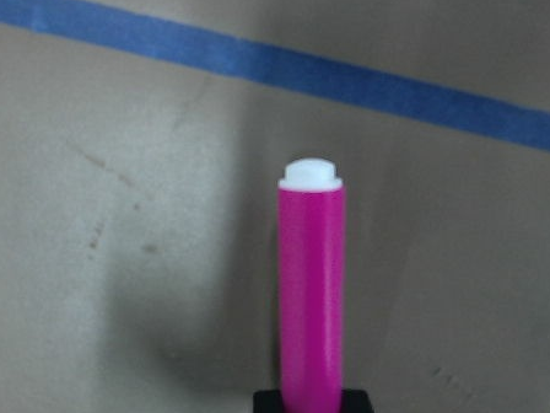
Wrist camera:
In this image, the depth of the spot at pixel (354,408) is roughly 0.14m.
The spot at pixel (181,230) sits 0.17m from the camera.
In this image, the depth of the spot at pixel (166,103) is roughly 0.16m.
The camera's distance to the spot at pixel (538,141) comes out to 0.16m.
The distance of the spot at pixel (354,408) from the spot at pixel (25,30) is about 0.13m.
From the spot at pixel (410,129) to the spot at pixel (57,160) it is 0.10m.
